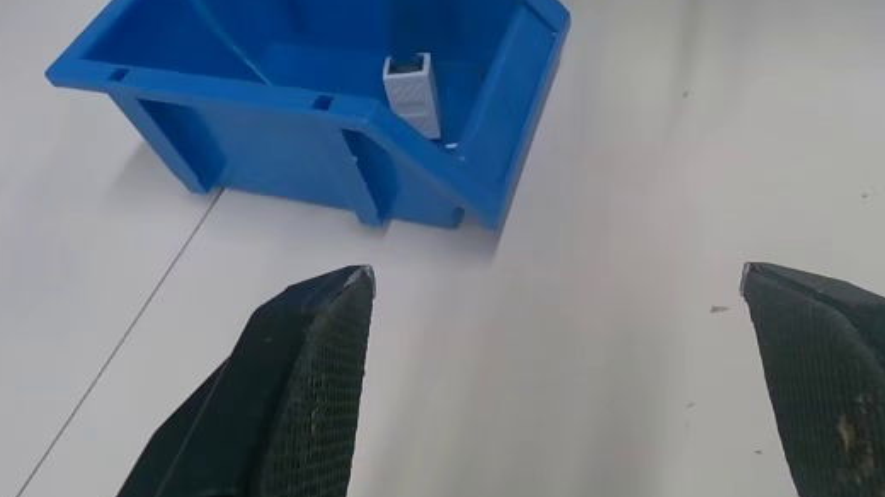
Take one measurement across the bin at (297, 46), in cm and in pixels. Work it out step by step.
Real size ≈ 18.5 cm
Endpoints: (103, 10), (546, 93)
Size in pixels = √((546 - 103)² + (93 - 10)²) = 451 px
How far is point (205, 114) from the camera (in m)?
0.265
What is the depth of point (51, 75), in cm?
26.3
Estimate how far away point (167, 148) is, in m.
0.288
